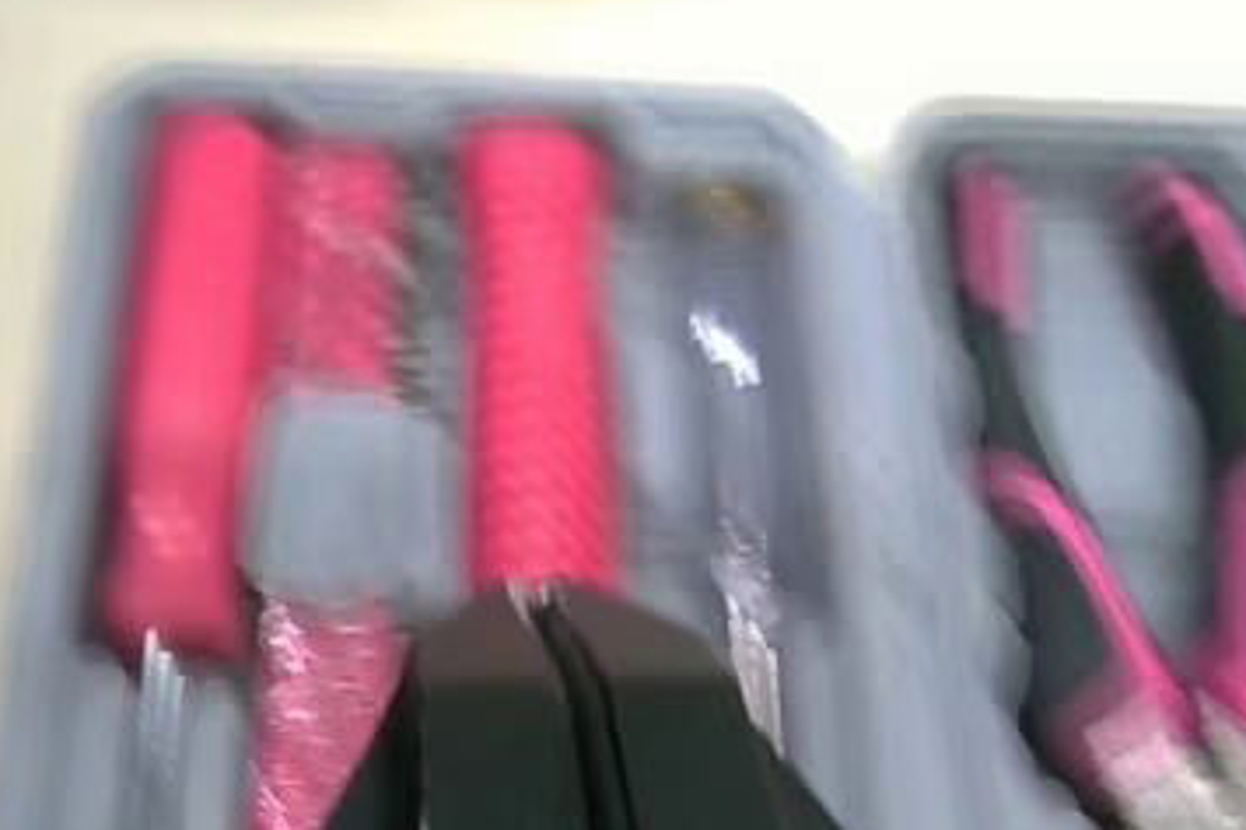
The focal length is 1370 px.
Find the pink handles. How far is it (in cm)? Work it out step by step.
Pixel: (537, 422)
Endpoints: (472, 354), (609, 350)
Apparent span = √((609 − 472)² + (354 − 350)²) = 137 px
True span ≈ 2.2 cm
Distance = focal length × true span ÷ apparent span = 1370 × 2.2 ÷ 137 = 22.0 cm
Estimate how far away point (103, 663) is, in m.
0.198
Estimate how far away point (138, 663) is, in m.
0.198
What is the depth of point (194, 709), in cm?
19.4
